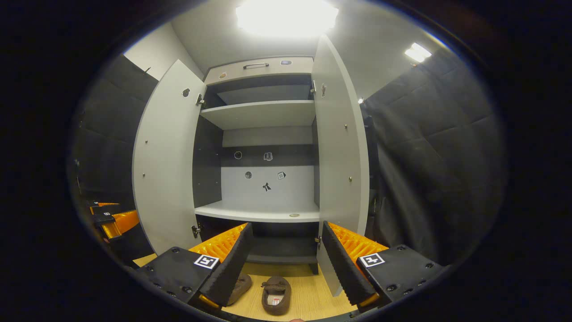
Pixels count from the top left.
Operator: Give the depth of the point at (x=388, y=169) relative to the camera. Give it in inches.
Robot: 36.2
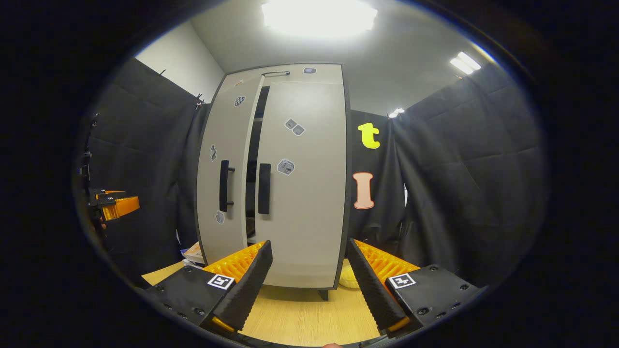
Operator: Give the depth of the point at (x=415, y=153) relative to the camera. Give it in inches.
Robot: 37.3
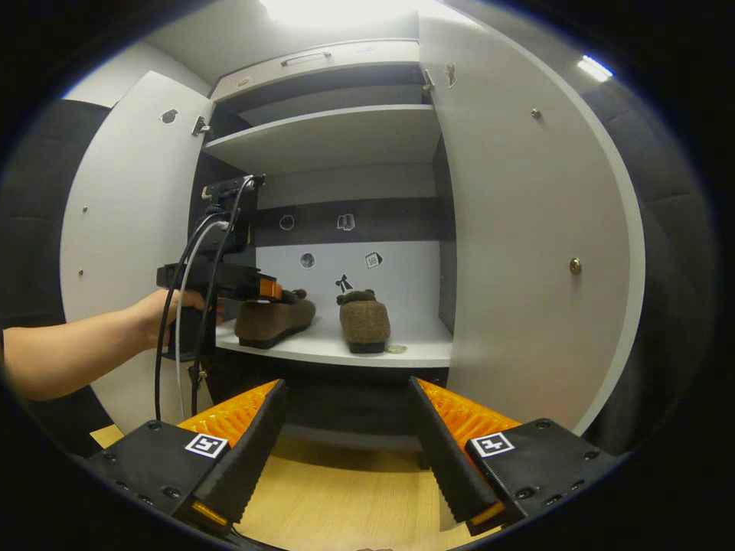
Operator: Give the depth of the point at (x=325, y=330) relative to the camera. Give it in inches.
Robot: 18.5
